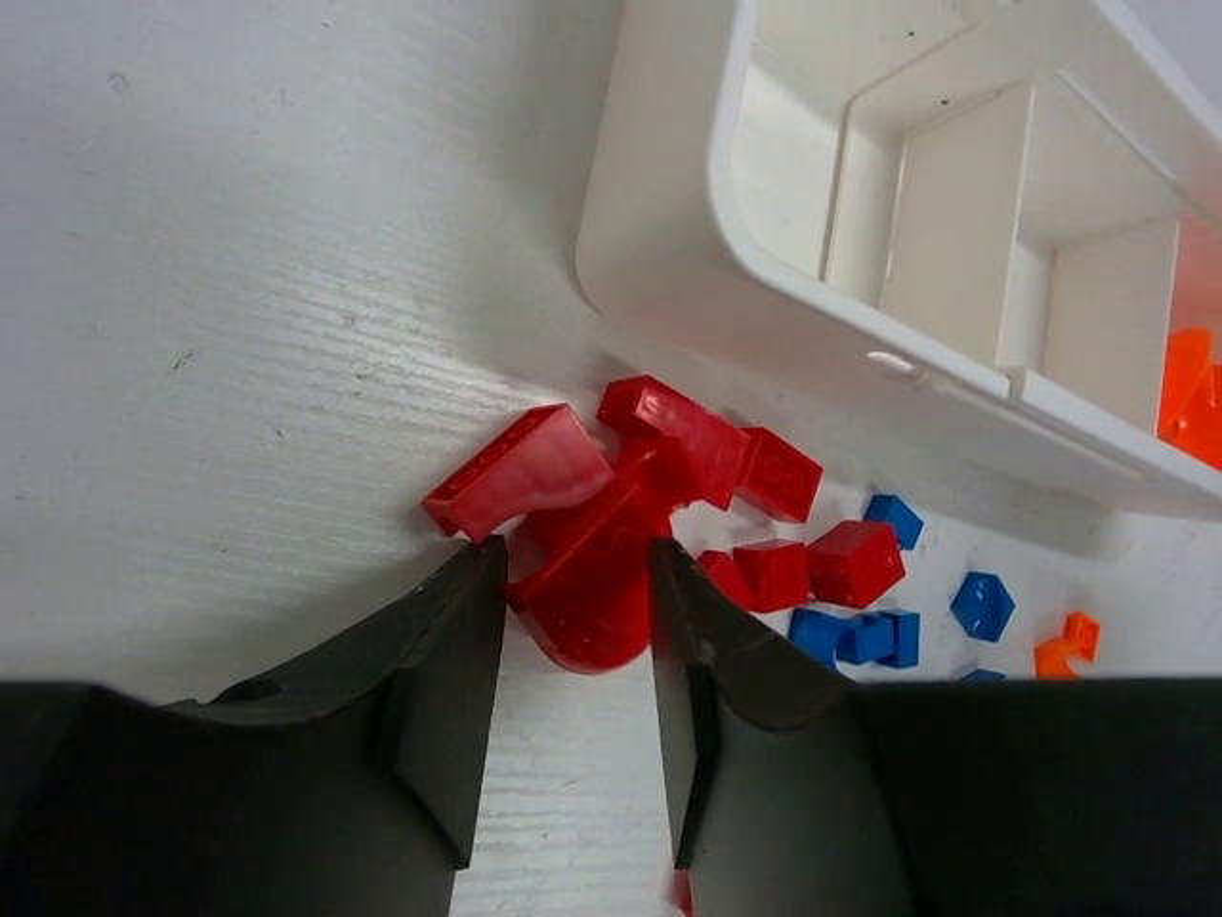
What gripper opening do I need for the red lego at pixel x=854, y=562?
2.4 centimeters.
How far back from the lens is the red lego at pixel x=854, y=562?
19.1 centimeters.
